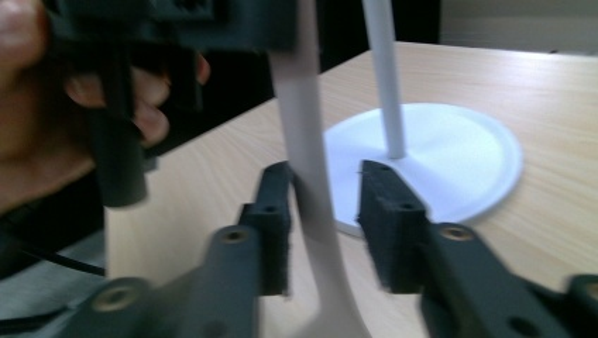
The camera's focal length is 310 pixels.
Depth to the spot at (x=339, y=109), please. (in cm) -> 45.8 centimetres
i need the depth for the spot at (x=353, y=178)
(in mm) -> 307 millimetres
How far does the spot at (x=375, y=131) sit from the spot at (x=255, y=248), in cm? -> 31.8 centimetres
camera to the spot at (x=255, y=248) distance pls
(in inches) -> 2.5 inches
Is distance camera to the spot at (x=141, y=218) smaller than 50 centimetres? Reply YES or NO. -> YES
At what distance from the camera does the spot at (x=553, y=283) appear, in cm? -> 18.7 centimetres
